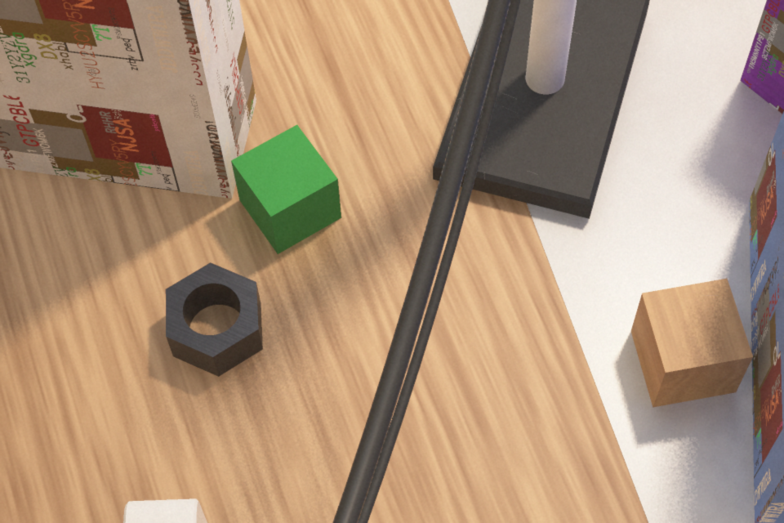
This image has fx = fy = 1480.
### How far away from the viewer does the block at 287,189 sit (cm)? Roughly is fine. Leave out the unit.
63

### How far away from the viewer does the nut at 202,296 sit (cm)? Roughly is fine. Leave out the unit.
63

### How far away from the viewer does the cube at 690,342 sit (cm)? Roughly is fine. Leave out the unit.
59

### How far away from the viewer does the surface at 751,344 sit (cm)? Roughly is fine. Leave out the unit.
63

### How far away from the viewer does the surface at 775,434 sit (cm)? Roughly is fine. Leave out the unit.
57

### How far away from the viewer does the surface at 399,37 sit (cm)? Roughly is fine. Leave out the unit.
71

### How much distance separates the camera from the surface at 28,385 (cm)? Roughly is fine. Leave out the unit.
63

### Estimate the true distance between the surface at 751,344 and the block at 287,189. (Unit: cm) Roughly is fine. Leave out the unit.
21

